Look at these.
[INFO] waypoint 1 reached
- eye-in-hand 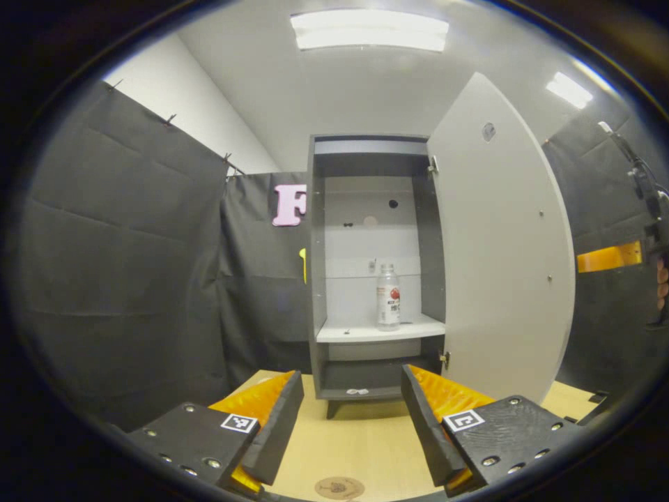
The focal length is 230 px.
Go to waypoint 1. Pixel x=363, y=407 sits 58.6 centimeters from the camera.
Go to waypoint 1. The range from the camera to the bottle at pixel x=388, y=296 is 59.7 centimeters.
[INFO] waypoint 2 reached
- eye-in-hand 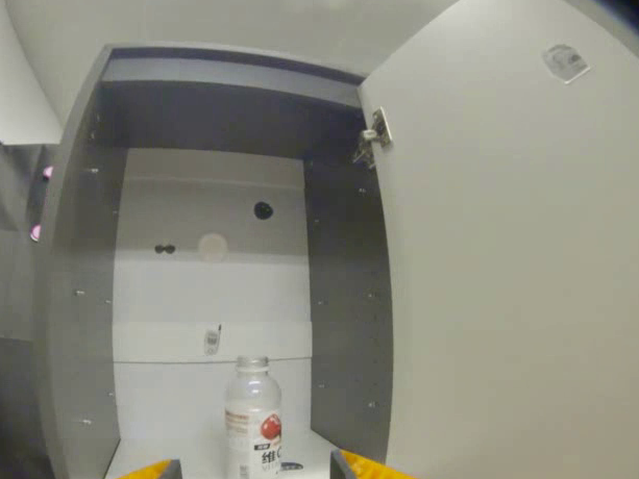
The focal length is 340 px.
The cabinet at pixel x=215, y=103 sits 45.8 centimeters from the camera.
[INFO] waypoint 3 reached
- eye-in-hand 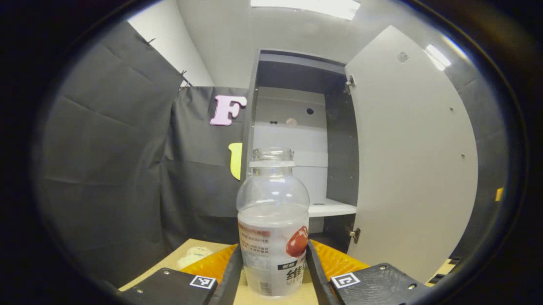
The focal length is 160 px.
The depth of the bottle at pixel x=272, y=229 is 9.2 centimeters.
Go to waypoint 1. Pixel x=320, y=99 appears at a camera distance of 210.4 centimeters.
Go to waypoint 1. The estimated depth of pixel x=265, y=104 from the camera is 211.6 centimeters.
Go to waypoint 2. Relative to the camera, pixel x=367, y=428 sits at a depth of 40.0 centimeters.
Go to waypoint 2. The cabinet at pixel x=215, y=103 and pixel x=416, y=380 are 50.5 centimeters apart.
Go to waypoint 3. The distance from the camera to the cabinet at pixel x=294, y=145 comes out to 77.4 centimeters.
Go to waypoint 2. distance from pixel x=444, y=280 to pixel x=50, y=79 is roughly 320.9 centimeters
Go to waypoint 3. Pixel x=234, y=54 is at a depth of 232.4 centimeters.
